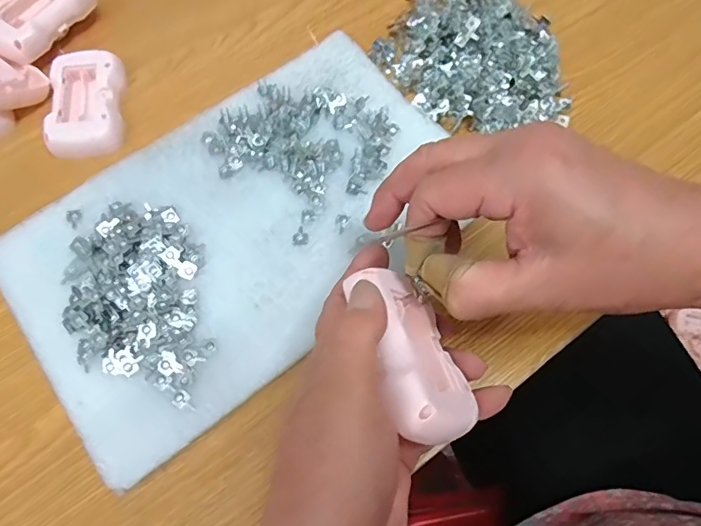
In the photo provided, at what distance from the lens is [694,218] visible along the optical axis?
0.195 meters

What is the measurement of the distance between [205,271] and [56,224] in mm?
109

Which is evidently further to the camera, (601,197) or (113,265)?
(113,265)

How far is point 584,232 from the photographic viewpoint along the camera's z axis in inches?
7.55

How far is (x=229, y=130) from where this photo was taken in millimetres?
350

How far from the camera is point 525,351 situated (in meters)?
0.302

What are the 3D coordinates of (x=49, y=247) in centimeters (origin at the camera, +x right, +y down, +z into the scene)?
(-19.7, -1.0, 30.8)

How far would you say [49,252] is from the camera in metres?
0.306

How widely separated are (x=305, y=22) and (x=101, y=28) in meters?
0.171

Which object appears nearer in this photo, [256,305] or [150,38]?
[256,305]

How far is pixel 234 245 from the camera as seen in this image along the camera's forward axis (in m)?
0.315

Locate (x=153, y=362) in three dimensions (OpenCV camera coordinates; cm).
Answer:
(-11.7, 5.9, 27.9)

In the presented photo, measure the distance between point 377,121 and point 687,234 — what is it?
0.219 meters

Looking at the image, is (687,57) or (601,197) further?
(687,57)

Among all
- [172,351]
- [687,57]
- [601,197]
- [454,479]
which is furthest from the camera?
[454,479]

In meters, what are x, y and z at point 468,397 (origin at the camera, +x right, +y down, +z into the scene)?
(0.055, 0.064, 0.229)

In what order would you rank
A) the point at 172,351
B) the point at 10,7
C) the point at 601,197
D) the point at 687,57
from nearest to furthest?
the point at 601,197 < the point at 172,351 < the point at 10,7 < the point at 687,57

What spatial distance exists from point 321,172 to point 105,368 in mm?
187

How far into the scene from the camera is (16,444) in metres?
0.271

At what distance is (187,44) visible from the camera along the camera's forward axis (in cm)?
40.1

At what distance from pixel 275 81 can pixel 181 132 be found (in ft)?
0.267

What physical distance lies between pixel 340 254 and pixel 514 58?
0.680ft

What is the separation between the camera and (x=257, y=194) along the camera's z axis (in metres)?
0.331
